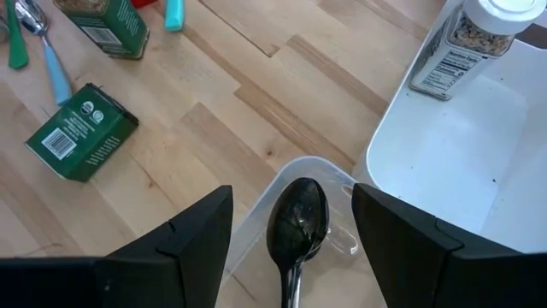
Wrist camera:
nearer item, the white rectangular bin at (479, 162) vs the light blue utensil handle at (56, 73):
The white rectangular bin
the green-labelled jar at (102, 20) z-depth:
25 cm
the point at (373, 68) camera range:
30 cm
